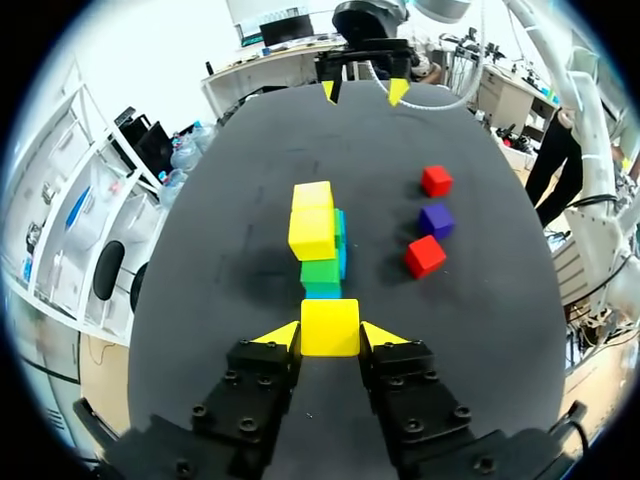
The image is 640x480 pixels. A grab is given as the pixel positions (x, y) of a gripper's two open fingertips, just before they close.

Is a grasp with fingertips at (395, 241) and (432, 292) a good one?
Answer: Yes

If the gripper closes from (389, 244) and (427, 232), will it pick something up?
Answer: No

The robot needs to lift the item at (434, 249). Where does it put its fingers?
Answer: [[387, 245], [452, 283]]

